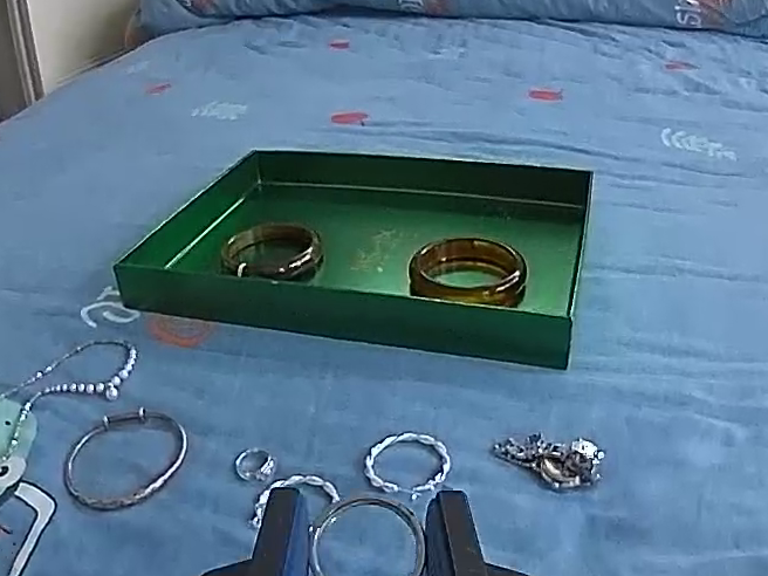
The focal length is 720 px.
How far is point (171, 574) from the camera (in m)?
0.30
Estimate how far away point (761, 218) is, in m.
0.55
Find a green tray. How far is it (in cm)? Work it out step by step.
Position in the image: (372, 213)
Opposite edges: (172, 216), (578, 270)
Size in the image = √((578 - 172)² + (270 - 216)²) = 410 px
Actual size ≈ 30.4 cm
Depth = focal length × actual size / size in the image = 720 × 30.4 / 410 = 53.4 cm
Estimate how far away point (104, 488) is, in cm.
34.9
